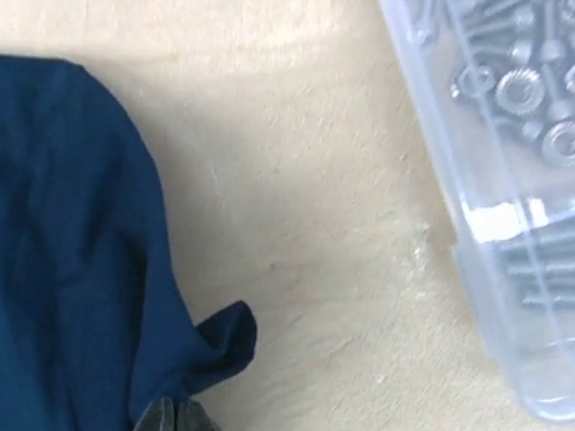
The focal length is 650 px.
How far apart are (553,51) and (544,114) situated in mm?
18

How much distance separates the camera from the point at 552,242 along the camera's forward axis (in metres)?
0.201

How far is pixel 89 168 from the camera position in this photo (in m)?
0.210

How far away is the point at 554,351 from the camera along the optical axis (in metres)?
0.201

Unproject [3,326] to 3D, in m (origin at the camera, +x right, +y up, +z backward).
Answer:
(-0.099, -0.038, -0.210)

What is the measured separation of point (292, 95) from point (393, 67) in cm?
3.2

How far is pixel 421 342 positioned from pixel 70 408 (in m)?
0.118

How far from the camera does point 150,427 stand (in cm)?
11.4

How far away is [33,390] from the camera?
0.208 meters

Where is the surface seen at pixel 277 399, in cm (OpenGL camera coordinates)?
(-0.4, -6.2, -21.4)

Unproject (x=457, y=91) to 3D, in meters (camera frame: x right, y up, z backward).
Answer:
(0.049, 0.036, -0.203)

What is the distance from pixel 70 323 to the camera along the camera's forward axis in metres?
0.209

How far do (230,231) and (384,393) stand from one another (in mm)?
72

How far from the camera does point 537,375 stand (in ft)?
0.663

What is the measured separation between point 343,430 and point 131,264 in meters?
0.089

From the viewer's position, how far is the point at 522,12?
7.92 inches

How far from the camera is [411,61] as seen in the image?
20.5 centimetres

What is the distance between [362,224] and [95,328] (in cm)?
9.4
